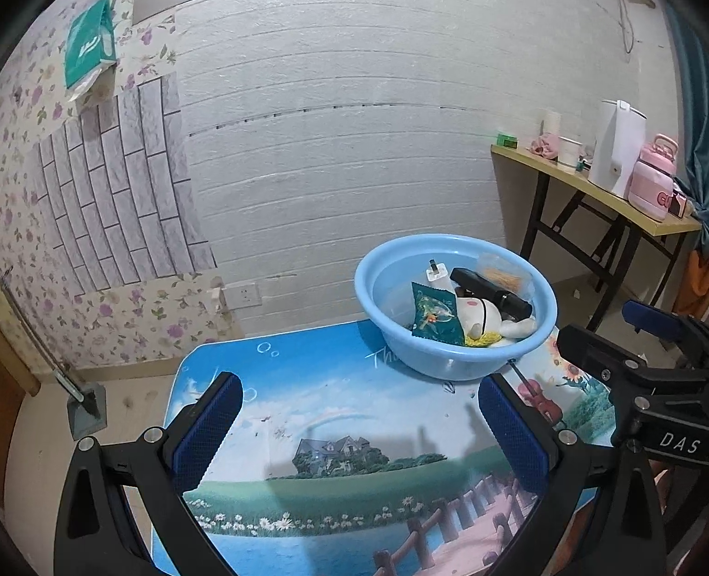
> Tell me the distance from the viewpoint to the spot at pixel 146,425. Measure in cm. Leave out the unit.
76.8
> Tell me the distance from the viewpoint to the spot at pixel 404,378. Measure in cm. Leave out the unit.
32.3
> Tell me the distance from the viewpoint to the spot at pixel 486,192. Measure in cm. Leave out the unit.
83.5
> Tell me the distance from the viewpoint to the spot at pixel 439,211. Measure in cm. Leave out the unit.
84.4
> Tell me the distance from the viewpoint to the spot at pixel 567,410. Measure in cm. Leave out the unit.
24.8
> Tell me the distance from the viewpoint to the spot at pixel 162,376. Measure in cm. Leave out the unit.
96.2
